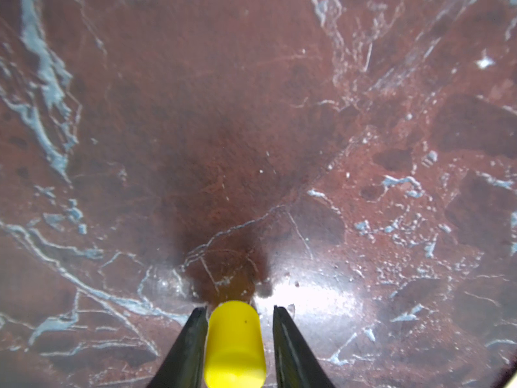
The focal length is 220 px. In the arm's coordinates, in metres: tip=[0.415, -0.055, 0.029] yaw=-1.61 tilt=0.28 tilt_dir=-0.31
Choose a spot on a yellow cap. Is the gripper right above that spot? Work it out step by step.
Yellow cap: pixel (234, 342)
Going straight down, the gripper lands at: (238, 316)
Error right in the image ≈ -0.002 m
Error up in the image ≈ -0.002 m
Image right, in the arm's axes = (cos(yaw), sin(yaw)) = (cos(-1.61), sin(-1.61)) = (-0.039, -0.999)
Image up, in the arm's axes = (-sin(yaw), cos(yaw)) = (0.999, -0.039)
Move = error right * image right + error up * image up = -0.002 * (-0.039, -0.999) + (-0.002) * (0.999, -0.039) = (-0.002, 0.002) m
New position = tip + move = (0.415, -0.055) + (-0.002, 0.002) = (0.413, -0.053) m
Length of the move = sqrt((-0.002)^2 + 0.002^2) = 0.003 m
Lined up (within 0.02 m)? 0.003 < 0.02, so yes
